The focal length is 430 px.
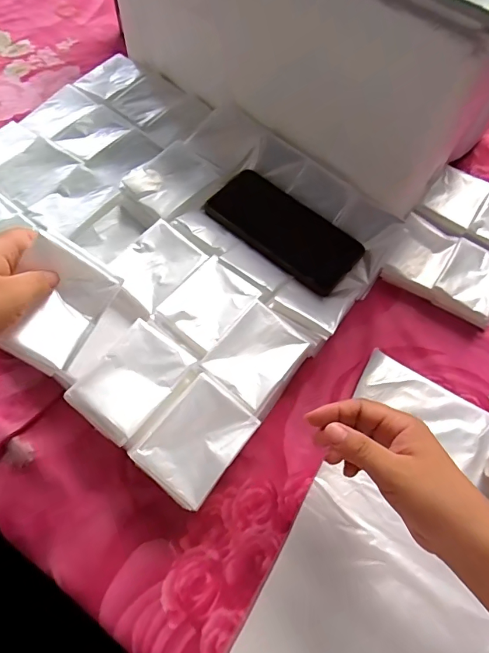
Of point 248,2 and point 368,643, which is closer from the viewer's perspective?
point 368,643

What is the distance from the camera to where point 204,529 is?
36.3cm

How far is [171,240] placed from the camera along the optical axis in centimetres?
41.8

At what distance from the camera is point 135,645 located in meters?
0.33

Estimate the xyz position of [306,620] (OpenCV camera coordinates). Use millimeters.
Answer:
(48, 231, 334)

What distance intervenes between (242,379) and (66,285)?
6.17 inches

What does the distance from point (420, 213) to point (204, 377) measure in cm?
32.8

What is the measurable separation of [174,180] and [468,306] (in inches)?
13.24

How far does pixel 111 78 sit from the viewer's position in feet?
1.81

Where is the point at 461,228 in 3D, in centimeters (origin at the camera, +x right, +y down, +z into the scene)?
(25.0, -11.2, 48.9)

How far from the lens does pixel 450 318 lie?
0.47 meters

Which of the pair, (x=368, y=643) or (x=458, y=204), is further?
(x=458, y=204)

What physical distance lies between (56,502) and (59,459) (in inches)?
1.36

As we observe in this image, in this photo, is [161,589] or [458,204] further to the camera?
[458,204]

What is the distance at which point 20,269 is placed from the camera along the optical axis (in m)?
0.29

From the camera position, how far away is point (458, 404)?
419 millimetres

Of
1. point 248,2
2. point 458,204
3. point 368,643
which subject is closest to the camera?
point 368,643

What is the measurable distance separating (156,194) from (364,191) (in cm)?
22.1

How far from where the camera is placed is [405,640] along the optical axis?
33.5cm

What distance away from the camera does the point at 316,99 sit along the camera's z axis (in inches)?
17.46

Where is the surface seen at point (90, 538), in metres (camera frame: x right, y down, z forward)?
(-0.130, 0.178, 0.359)

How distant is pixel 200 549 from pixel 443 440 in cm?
24.6

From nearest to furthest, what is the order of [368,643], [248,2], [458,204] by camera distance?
[368,643]
[248,2]
[458,204]
